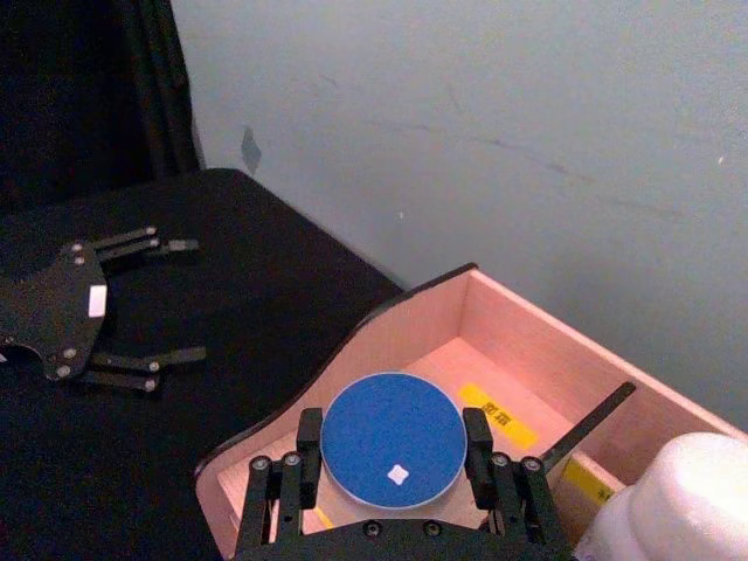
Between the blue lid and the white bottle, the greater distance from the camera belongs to the blue lid.
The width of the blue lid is 0.05 m.
